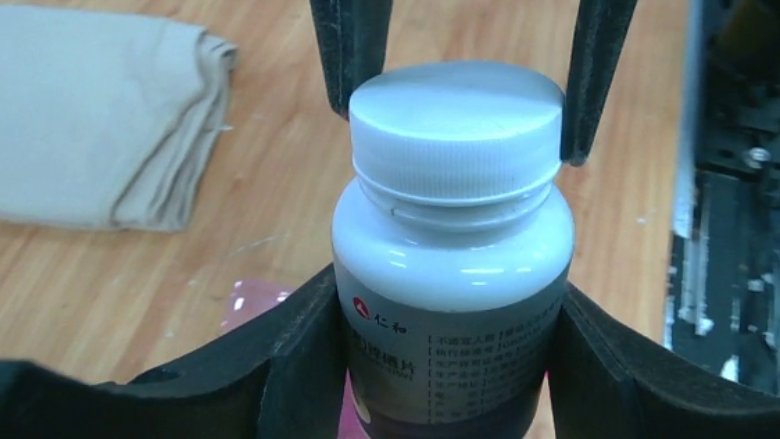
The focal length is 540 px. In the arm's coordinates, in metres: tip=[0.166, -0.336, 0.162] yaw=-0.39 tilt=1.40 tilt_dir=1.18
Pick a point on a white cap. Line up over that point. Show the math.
White cap: pixel (461, 132)
Spot straight below the gripper: (449, 280)
Gap right in the image ≈ 0.000 m
Gap up in the image ≈ -0.004 m
Image right, in the arm's axes = (cos(yaw), sin(yaw)) = (cos(-0.39), sin(-0.39)) = (0.925, -0.380)
Image up, in the arm's axes = (-sin(yaw), cos(yaw)) = (0.380, 0.925)
Move = gap right × image right + gap up × image up = 0.000 × (0.925, -0.380) + (-0.004) × (0.380, 0.925) = (-0.002, -0.004) m
Goal = tip + move = (0.166, -0.336) + (-0.002, -0.004) = (0.164, -0.340) m
Distance to move = √((-0.002)² + (-0.004)²) = 0.004 m
Already lined up (within 0.02 m)? 0.004 < 0.02, so yes
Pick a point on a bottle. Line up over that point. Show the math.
Bottle: pixel (451, 232)
Spot straight below the gripper: (449, 280)
Gap right in the image ≈ -0.002 m
Gap up in the image ≈ -0.014 m (measured in the arm's xy plane; from this camera angle, the point appears above the landing spot)
Image right, in the arm's axes = (cos(yaw), sin(yaw)) = (cos(-0.39), sin(-0.39)) = (0.925, -0.380)
Image up, in the arm's axes = (-sin(yaw), cos(yaw)) = (0.380, 0.925)
Move = gap right × image right + gap up × image up = -0.002 × (0.925, -0.380) + (-0.014) × (0.380, 0.925) = (-0.007, -0.012) m
Goal = tip + move = (0.166, -0.336) + (-0.007, -0.012) = (0.159, -0.348) m
Distance to move = √((-0.007)² + (-0.012)²) = 0.014 m
Already lined up (within 0.02 m)? 0.014 < 0.02, so yes
